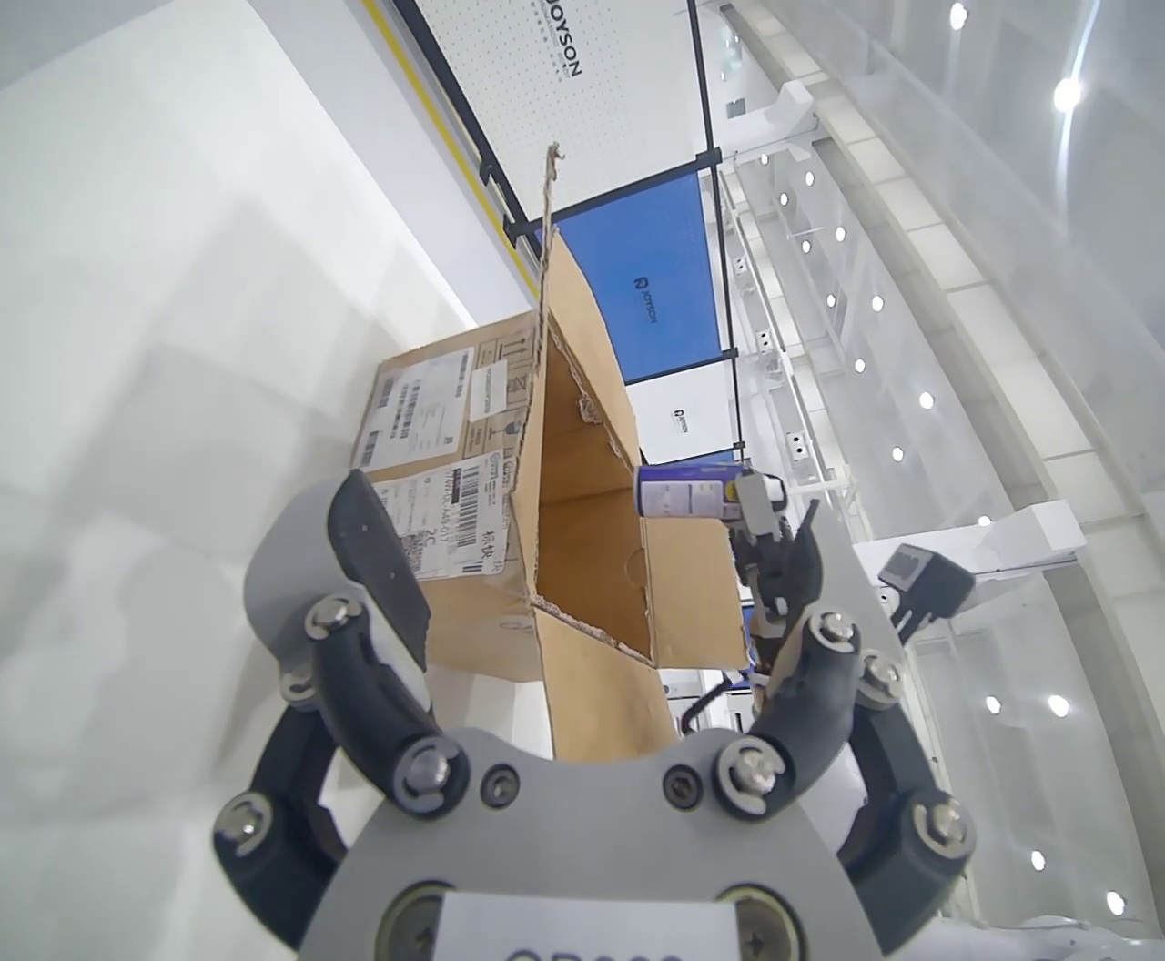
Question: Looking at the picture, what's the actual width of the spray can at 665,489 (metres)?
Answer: 0.042 metres or so.

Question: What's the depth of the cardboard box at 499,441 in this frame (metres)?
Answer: I'd estimate 0.286 metres.

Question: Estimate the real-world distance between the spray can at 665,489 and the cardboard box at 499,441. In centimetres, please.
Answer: I get 13.7 centimetres.

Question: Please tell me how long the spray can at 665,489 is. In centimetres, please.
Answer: Around 7.6 centimetres, longest side.

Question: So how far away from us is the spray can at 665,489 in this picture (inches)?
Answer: The camera is 13.6 inches from the spray can at 665,489.

